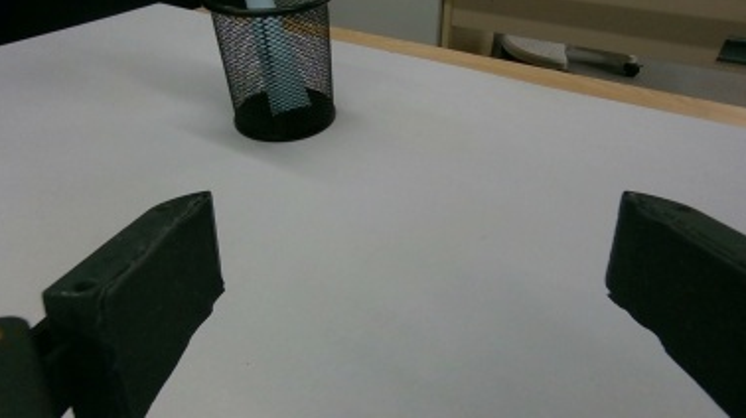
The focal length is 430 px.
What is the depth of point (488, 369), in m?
0.179
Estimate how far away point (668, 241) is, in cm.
7.7
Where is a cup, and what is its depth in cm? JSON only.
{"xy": [275, 40], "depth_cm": 28.1}
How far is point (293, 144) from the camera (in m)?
0.321
